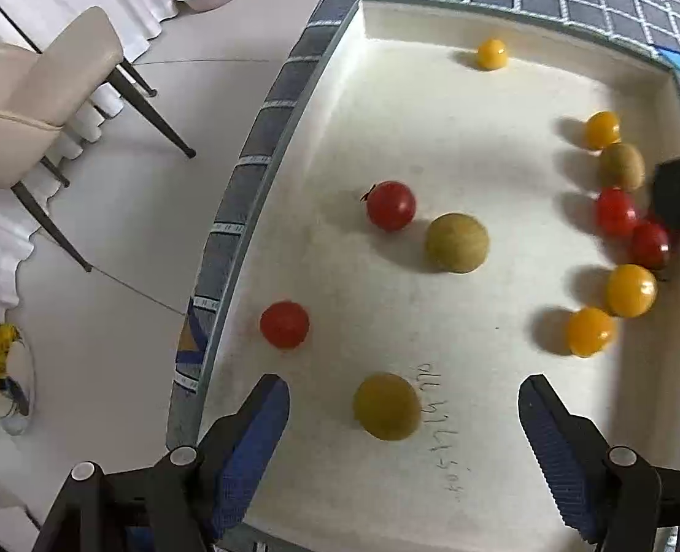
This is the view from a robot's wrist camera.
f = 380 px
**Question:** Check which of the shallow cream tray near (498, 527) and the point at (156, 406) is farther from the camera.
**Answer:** the point at (156, 406)

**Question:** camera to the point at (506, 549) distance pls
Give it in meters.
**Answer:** 0.123 meters

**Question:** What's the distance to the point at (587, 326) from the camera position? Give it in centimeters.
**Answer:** 12.8 centimeters

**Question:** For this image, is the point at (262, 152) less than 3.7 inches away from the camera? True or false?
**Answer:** false

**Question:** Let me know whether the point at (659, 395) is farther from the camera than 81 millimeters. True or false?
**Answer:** true

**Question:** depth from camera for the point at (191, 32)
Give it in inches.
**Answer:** 44.1 inches

